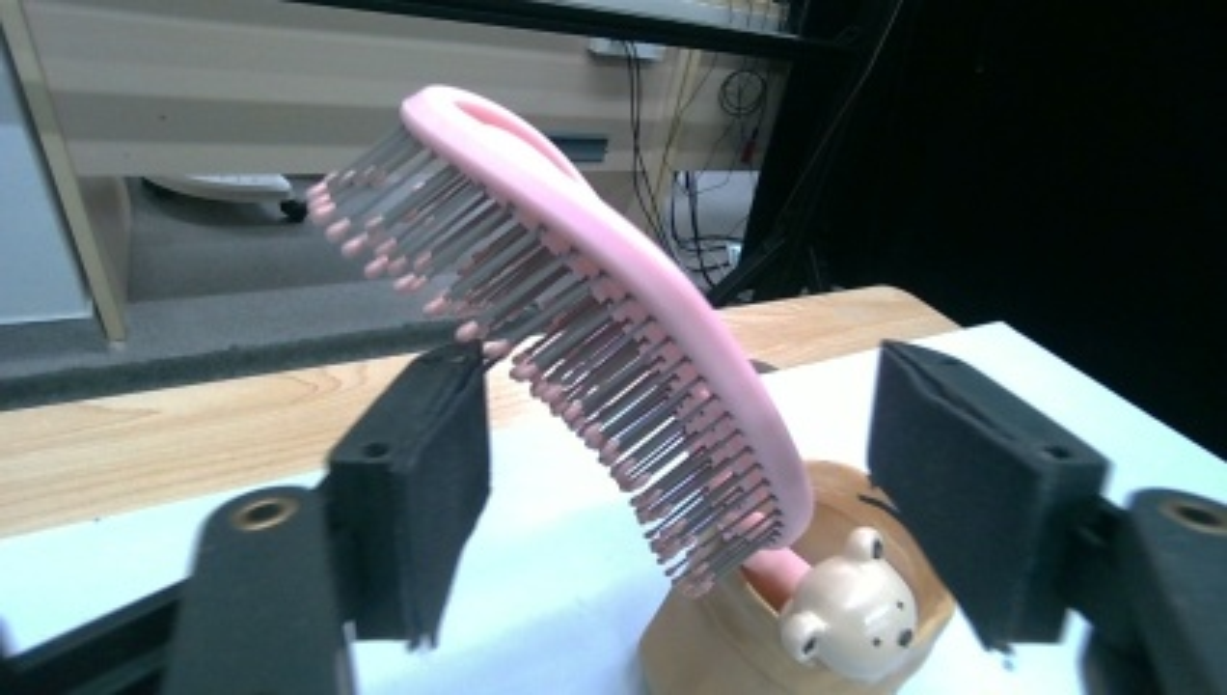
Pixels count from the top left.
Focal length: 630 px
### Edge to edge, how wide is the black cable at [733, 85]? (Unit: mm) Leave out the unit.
125

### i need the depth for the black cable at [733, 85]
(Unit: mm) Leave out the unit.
1538

